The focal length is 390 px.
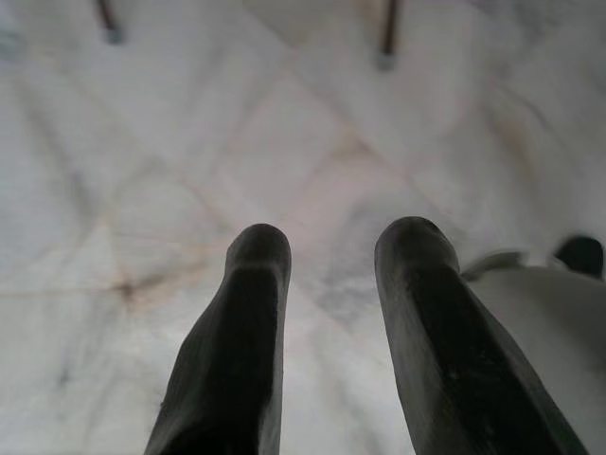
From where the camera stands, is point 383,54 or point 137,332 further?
point 137,332

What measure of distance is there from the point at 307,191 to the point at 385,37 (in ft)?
0.773

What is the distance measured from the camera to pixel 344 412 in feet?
1.938

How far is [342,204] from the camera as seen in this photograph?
57.6 cm

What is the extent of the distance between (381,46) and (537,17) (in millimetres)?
220

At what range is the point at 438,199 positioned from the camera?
56.2cm

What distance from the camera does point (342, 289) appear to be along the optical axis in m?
0.581

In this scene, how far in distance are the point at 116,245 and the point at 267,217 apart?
0.830 feet

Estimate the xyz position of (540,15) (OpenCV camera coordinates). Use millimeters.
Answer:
(329, -296, 542)

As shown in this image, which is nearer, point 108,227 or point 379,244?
point 379,244

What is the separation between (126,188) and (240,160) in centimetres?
19.3

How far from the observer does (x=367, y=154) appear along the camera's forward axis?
0.570 meters

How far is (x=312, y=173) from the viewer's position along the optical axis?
57.9 cm

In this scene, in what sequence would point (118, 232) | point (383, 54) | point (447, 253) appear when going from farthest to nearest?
1. point (118, 232)
2. point (383, 54)
3. point (447, 253)

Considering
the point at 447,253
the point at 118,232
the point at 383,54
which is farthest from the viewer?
the point at 118,232

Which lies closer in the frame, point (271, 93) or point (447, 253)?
point (447, 253)

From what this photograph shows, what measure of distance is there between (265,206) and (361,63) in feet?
0.830

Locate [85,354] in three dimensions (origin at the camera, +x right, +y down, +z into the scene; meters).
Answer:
(-0.364, 0.211, 0.635)

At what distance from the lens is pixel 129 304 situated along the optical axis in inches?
24.53

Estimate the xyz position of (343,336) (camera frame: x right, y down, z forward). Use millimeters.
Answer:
(56, 165, 584)

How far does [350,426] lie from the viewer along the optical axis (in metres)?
0.591

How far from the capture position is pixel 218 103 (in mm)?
592

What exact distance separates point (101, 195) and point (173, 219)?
0.130 meters
